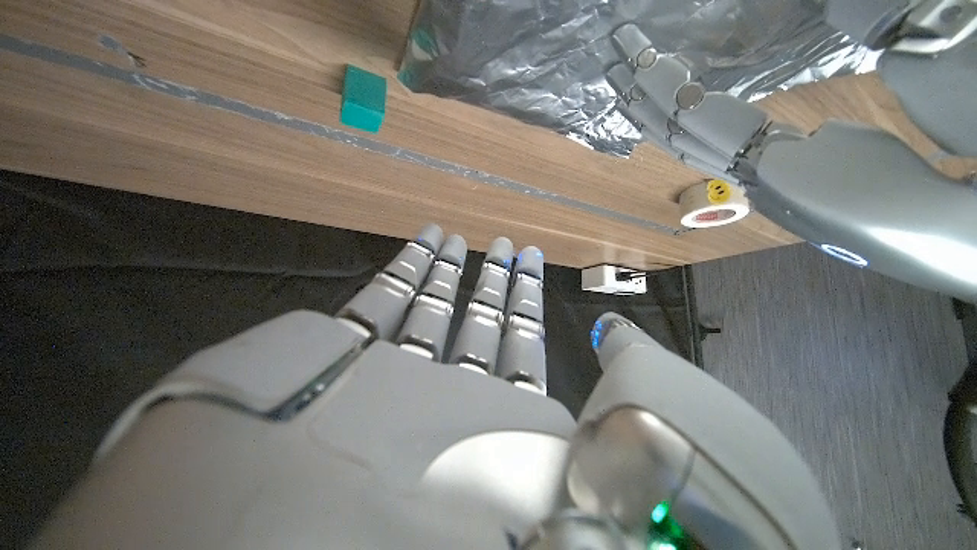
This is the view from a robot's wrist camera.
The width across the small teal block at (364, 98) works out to 26 mm.
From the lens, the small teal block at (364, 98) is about 224 mm away.
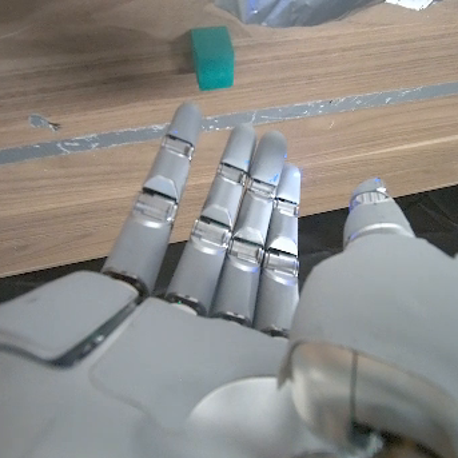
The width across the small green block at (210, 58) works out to 27 mm.
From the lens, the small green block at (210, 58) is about 200 mm away.
